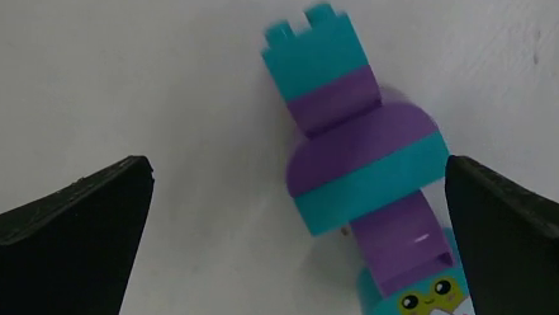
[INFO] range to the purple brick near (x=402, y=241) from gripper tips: 70 mm
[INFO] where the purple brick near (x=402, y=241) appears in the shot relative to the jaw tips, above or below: below
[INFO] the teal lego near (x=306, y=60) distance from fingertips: 39 mm
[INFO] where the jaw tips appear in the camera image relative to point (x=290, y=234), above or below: above
